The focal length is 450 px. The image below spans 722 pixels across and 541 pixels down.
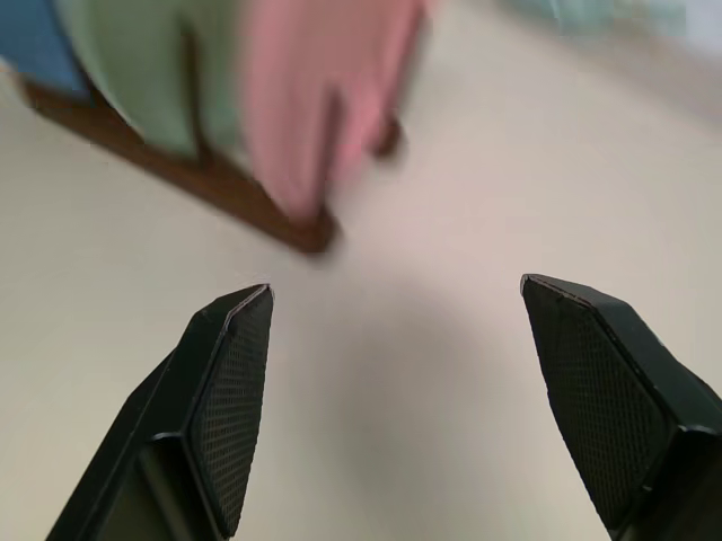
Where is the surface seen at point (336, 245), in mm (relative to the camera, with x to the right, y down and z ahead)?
(-11, -15, 262)

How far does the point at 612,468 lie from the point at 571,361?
0.019m

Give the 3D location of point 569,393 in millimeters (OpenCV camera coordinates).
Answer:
(39, 23, 81)

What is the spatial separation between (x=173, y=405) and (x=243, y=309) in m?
0.024

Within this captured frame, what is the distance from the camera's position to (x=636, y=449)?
0.203 ft

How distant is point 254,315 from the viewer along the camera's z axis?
0.285 feet

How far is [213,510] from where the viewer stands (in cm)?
6.4

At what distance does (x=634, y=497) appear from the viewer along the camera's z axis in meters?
0.063

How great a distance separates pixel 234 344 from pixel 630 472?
63mm

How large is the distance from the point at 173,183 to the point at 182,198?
0.016 metres

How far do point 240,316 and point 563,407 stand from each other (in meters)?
0.062

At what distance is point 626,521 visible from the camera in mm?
65

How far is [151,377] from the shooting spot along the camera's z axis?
6.6cm

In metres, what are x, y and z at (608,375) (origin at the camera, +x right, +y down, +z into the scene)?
(0.039, 0.016, 0.068)

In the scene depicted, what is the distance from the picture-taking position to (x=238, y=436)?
2.92 inches

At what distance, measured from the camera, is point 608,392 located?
0.224 feet

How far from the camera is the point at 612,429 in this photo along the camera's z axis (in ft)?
0.222

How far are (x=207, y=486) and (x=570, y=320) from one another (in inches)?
2.60
